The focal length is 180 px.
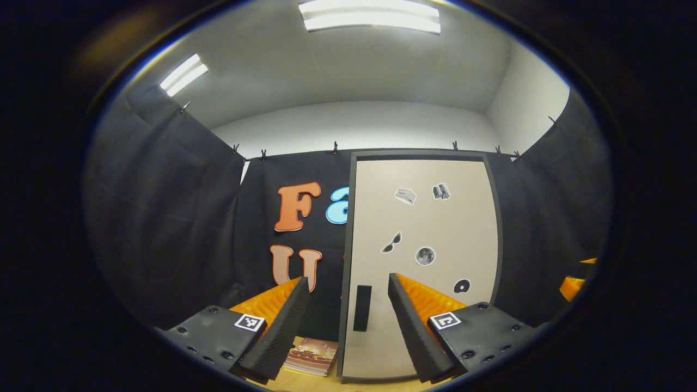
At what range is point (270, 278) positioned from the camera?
828mm

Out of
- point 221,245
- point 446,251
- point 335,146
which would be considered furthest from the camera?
point 335,146

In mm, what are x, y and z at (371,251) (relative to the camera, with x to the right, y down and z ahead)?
(50, 136, 360)

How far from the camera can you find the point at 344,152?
3.512 feet

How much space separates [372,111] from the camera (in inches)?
71.73

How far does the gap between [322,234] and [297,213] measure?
0.209 metres

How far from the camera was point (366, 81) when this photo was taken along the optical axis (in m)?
1.626

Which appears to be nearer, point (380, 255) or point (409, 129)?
point (380, 255)

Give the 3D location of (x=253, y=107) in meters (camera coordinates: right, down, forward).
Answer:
(-1.389, -1.489, 1.953)

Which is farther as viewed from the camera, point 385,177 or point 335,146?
point 335,146

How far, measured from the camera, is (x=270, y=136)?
190.8 cm

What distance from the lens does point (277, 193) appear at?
39.85 inches

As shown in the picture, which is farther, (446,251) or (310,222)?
(310,222)

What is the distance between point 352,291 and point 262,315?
0.311m

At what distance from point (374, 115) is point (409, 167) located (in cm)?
170.6

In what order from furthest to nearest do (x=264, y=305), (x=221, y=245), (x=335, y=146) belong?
(x=335, y=146) → (x=221, y=245) → (x=264, y=305)

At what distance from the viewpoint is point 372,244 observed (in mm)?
366

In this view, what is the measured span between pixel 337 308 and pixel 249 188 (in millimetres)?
976

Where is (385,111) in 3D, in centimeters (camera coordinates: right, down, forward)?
(43.9, -115.3, 180.1)

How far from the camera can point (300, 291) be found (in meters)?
0.117

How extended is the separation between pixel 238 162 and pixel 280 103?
1.519 m

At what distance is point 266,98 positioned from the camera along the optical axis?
181.3 centimetres

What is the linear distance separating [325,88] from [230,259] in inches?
87.26
